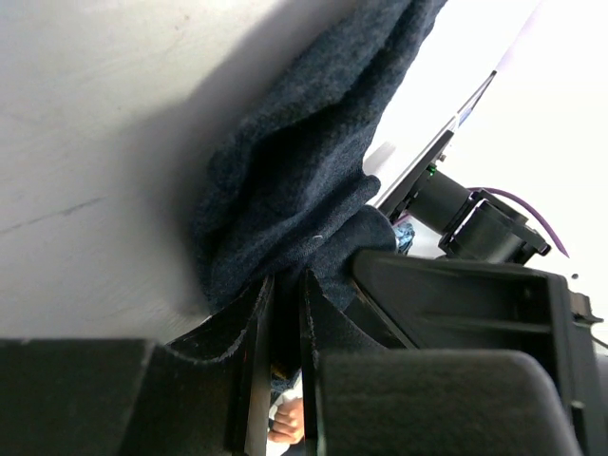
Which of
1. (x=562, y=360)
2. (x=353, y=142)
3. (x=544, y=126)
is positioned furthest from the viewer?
(x=544, y=126)

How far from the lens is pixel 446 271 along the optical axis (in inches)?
6.13

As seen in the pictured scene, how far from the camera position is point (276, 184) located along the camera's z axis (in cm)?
9.8

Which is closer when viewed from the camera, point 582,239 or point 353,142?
point 353,142

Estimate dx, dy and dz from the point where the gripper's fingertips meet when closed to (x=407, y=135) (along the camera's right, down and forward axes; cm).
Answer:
(8.4, -8.9, 12.9)

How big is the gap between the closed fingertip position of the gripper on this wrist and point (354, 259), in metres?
0.028

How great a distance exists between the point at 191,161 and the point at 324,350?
44mm

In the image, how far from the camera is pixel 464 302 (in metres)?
0.153

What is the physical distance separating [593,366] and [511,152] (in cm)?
59.2

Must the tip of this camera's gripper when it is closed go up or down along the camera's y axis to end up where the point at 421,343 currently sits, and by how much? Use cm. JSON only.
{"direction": "down", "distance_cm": 2.7}

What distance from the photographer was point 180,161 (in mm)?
66

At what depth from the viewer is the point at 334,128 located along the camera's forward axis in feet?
0.320

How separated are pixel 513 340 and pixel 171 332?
0.431ft

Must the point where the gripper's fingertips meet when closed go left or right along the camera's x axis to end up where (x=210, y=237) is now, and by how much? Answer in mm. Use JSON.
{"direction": "left", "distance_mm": 17}

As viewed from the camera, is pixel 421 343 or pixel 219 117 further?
pixel 421 343

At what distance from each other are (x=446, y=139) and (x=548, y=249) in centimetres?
18.2

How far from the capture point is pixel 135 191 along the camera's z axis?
61mm

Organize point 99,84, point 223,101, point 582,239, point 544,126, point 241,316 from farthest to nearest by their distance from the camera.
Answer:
1. point 582,239
2. point 544,126
3. point 241,316
4. point 223,101
5. point 99,84

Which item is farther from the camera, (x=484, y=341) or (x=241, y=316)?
(x=484, y=341)

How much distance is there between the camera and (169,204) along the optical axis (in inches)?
2.83

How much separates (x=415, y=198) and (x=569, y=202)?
390 millimetres

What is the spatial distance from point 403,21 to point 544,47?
580 millimetres

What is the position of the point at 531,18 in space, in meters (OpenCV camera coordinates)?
(0.324, -0.300, 0.521)

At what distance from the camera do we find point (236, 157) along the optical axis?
82 millimetres

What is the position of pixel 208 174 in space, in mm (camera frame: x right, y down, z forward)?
(-20, -12, 78)

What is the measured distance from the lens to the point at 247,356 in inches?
3.12

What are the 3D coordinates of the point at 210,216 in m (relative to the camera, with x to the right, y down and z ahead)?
(-0.022, -0.003, 0.088)
